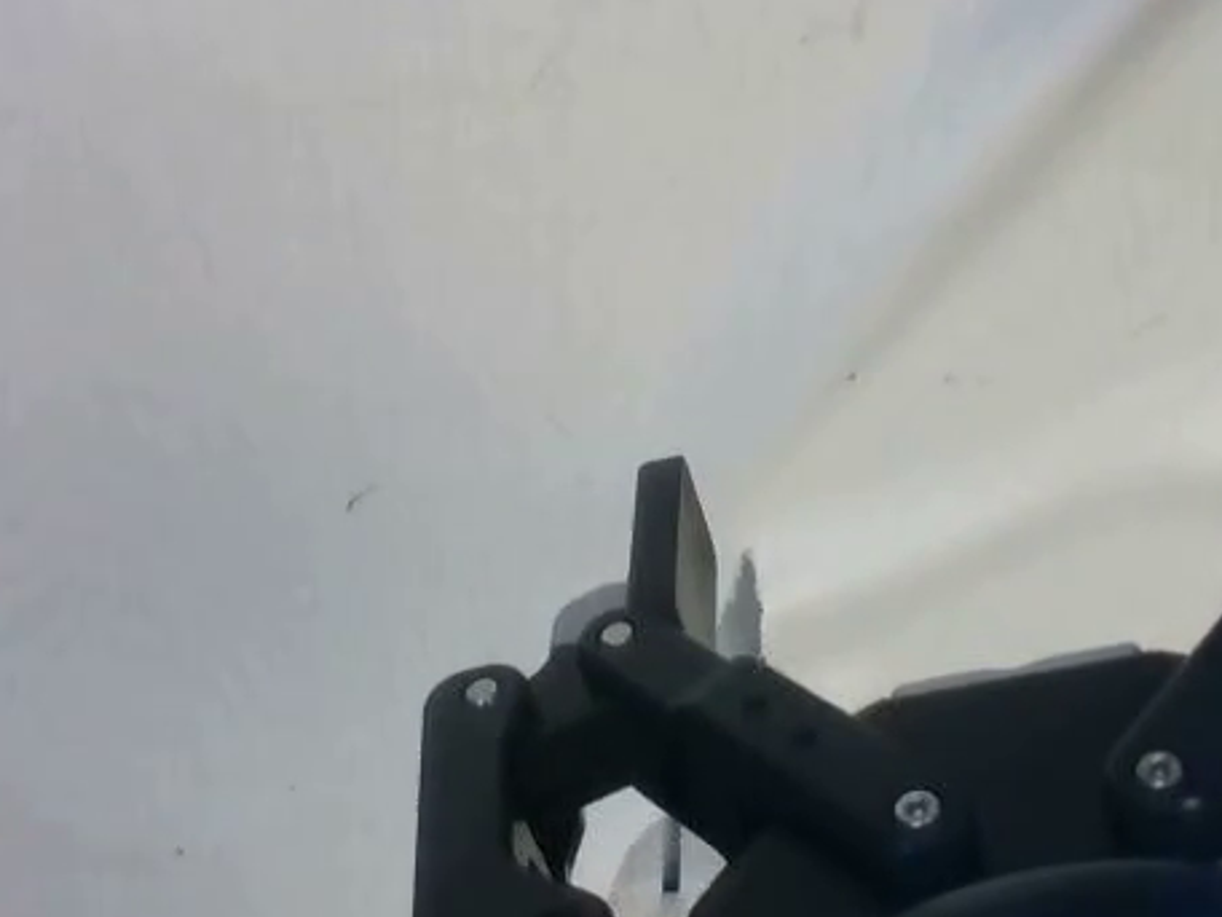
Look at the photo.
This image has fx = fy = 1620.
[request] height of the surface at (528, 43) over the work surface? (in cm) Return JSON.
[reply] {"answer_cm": 0.0}
